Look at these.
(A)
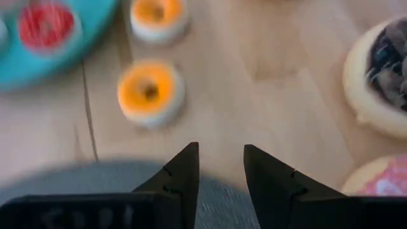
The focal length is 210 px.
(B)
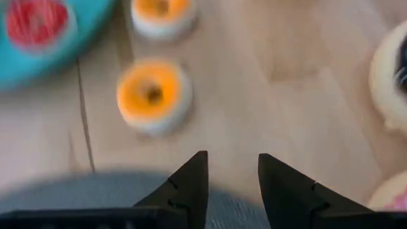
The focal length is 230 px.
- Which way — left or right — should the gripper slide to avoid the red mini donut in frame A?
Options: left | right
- right
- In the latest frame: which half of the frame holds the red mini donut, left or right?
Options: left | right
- left
